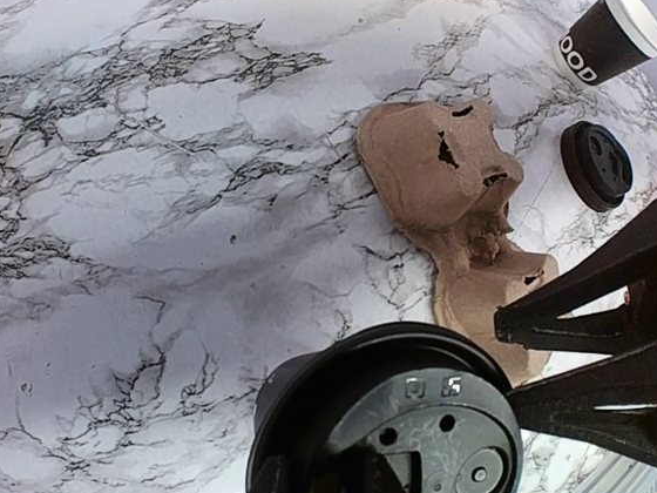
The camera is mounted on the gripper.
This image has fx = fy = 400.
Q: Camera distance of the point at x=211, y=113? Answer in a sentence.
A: The range from the camera to the point at x=211, y=113 is 0.224 m.
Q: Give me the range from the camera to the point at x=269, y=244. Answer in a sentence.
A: The distance between the lens and the point at x=269, y=244 is 0.217 m.
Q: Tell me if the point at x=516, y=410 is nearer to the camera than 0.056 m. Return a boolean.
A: False
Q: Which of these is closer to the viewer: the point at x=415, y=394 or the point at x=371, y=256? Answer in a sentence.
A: When the point at x=415, y=394 and the point at x=371, y=256 are compared by distance to the camera, the closer is the point at x=415, y=394.
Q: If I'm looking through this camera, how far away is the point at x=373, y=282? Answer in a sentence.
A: From the lens, the point at x=373, y=282 is about 0.231 m away.
